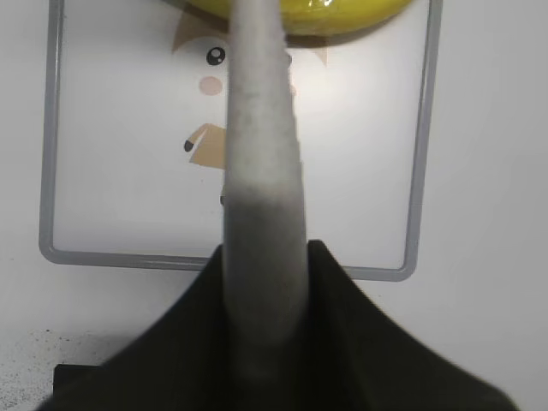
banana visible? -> yes
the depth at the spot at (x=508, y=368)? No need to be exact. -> approximately 262 millimetres
